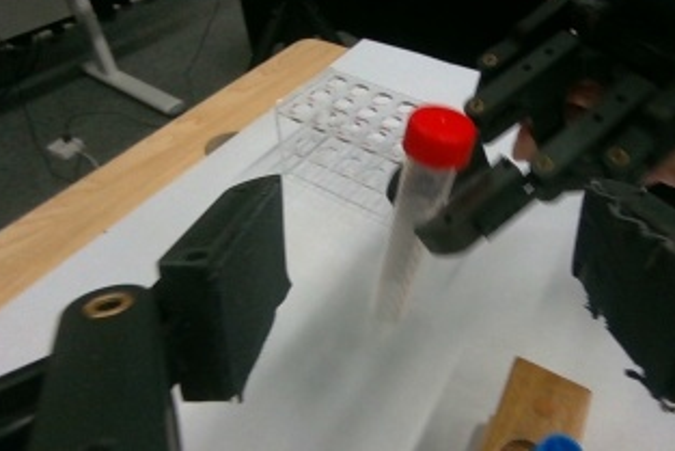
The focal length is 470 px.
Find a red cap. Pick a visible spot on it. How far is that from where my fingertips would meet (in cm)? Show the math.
Where the fingertips would meet: pixel (428, 223), depth: about 11.4 cm
Red cap: pixel (441, 134), depth: about 13.8 cm
Ahead = object depth - fingertip depth = 13.8 - 11.4 = 2.4 cm
Right of the fingertips: about 0.6 cm
Down from the fingertips: about -2.5 cm
Straight-line distance = sqrt(ahead^2 + right^2 + down^2) = sqrt(2.4^2 + 0.6^2 + (-2.5)^2) = 3.5 cm
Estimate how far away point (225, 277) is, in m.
0.07
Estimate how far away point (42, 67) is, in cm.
176.9
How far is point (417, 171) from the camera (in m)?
0.15
